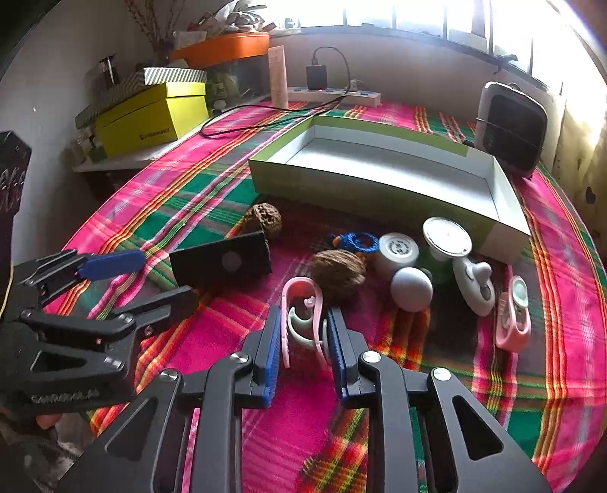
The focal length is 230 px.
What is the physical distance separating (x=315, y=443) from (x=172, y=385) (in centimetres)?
7.3

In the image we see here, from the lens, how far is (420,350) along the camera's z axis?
0.361 feet

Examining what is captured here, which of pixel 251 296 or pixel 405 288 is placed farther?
pixel 251 296

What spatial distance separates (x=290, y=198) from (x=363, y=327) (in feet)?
0.412

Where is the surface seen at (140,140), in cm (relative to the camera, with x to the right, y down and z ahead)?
(-35.8, -25.4, 38.2)

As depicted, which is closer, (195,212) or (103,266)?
(103,266)

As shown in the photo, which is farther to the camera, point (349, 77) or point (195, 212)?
point (349, 77)

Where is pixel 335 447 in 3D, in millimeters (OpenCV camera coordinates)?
(16, 92, 82)

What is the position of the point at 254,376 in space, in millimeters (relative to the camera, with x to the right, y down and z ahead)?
(-17, 43, 73)

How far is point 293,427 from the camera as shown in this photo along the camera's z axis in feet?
0.298

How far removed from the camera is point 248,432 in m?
0.089

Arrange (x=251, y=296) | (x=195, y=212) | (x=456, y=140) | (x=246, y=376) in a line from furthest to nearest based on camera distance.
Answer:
(x=456, y=140) > (x=195, y=212) > (x=251, y=296) > (x=246, y=376)

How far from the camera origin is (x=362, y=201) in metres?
0.168

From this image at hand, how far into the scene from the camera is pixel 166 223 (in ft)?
0.665

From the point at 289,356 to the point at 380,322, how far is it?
0.054 m

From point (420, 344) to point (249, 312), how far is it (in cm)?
10.3

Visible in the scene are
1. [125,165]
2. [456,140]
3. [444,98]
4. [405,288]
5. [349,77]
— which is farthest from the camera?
[349,77]

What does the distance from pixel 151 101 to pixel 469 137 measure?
0.627 meters

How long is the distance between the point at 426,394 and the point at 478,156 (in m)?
0.275

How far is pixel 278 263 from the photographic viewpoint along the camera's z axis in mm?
159

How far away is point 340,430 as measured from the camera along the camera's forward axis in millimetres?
88

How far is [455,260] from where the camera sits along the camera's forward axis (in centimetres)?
12.3

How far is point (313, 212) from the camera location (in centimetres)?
19.1
